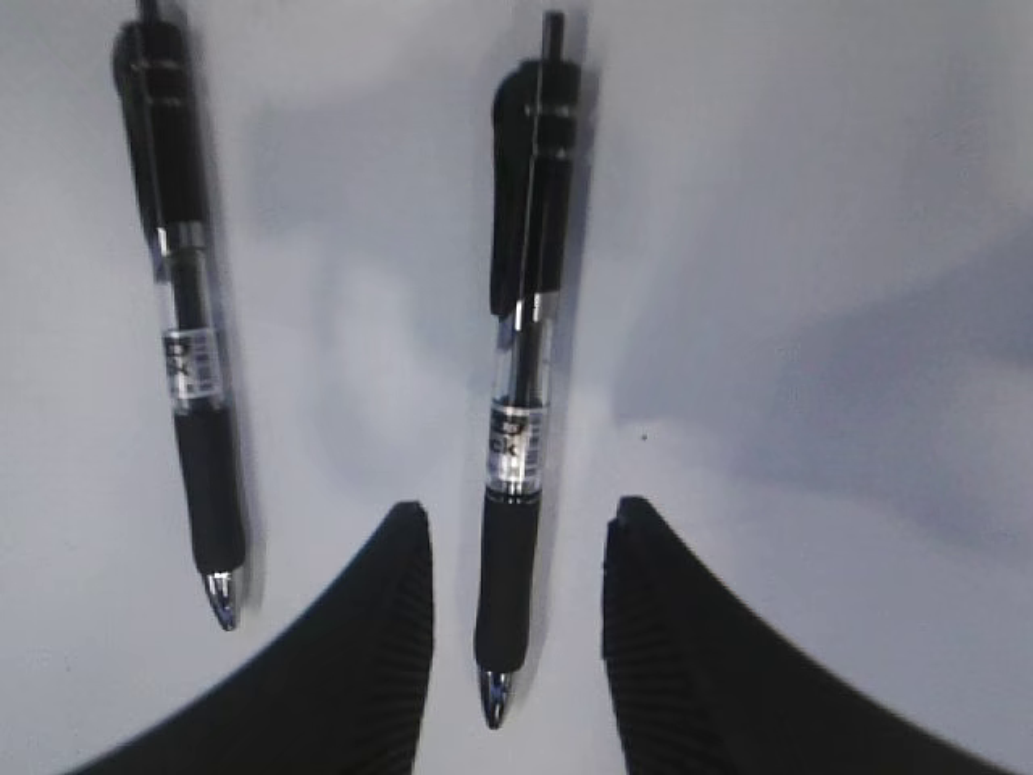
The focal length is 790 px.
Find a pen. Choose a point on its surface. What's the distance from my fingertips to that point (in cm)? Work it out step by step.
Where the fingertips would meet: pixel (512, 523), depth: about 12.1 cm
Pen: pixel (536, 100), depth: about 14.4 cm
Ahead = object depth - fingertip depth = 14.4 - 12.1 = 2.3 cm
Right of the fingertips: about 0.4 cm
Down from the fingertips: about -7.2 cm
Distance = sqrt(ahead^2 + right^2 + down^2) = sqrt(2.3^2 + 0.4^2 + (-7.2)^2) = 7.6 cm
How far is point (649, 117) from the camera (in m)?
0.147
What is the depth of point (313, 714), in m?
0.068
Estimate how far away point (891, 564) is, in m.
0.147
